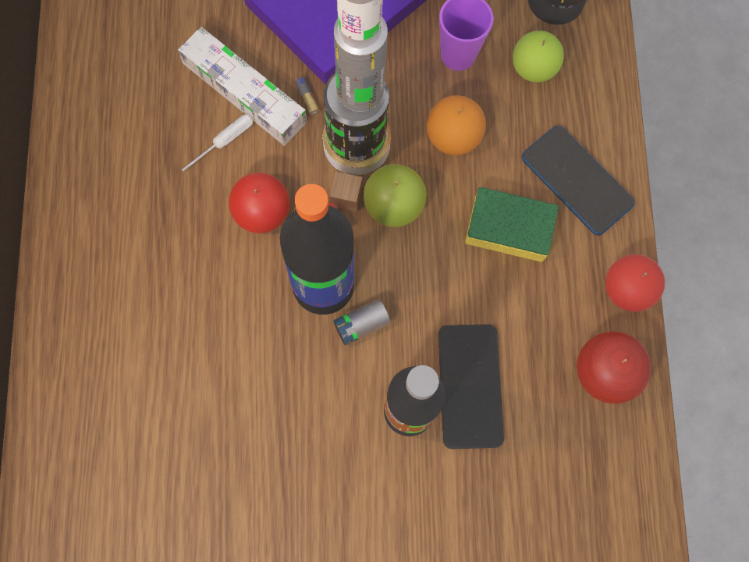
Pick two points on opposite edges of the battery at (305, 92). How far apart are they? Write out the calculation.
Actual size ≈ 5.3 cm
Opposite edges: (299, 78), (315, 114)
Size in the image = √((315 − 299)² + (114 − 78)²) = 39 px
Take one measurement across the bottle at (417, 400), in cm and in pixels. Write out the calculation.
Actual size ≈ 5.7 cm
Opposite edges: (387, 393), (441, 407)
Size in the image = √((441 − 387)² + (407 − 393)²) = 56 px
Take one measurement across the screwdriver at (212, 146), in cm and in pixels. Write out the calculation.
Actual size ≈ 10.8 cm
Opposite edges: (182, 170), (250, 117)
Size in the image = √((250 − 182)² + (170 − 117)²) = 86 px
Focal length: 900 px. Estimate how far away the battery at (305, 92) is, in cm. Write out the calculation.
Depth = focal length × actual size / size in the image = 900 × 5.3 / 39 = 122.3 cm
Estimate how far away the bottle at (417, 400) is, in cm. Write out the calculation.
Depth = focal length × actual size / size in the image = 900 × 5.7 / 56 = 91.6 cm
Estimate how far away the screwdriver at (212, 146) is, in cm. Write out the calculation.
Depth = focal length × actual size / size in the image = 900 × 10.8 / 86 = 113.0 cm
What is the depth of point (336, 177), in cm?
110.7
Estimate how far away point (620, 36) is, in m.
1.202
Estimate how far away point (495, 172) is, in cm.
114.9
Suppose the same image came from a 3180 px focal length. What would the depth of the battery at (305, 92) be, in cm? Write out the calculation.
Depth = focal length × actual size / size in the image = 3180 × 5.3 / 39 = 432.2 cm
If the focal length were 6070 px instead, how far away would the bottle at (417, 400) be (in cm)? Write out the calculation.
Depth = focal length × actual size / size in the image = 6070 × 5.7 / 56 = 617.8 cm
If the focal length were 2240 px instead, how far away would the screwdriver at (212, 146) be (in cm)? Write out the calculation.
Depth = focal length × actual size / size in the image = 2240 × 10.8 / 86 = 281.3 cm
